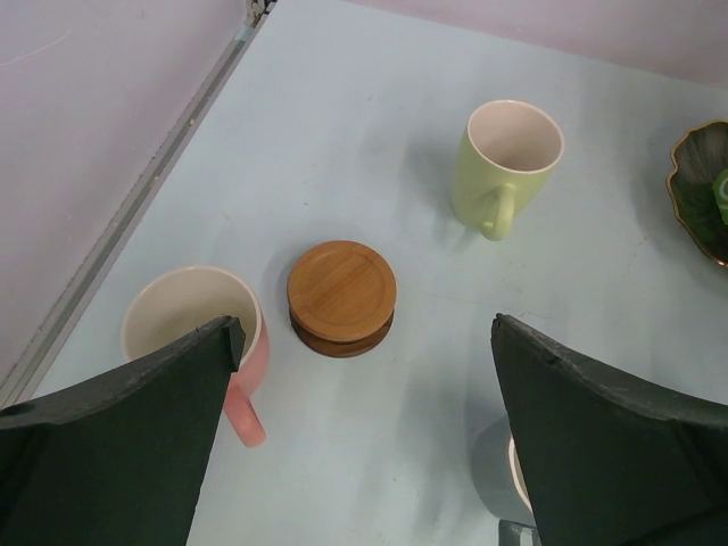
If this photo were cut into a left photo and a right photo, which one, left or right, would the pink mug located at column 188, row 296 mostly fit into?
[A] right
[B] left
[B]
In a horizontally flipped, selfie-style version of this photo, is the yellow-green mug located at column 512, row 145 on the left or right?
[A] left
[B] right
[A]
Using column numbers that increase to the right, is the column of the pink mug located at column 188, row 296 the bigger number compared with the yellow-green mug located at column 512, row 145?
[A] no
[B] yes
[A]
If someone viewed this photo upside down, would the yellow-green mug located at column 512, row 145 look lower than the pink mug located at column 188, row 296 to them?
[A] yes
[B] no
[A]
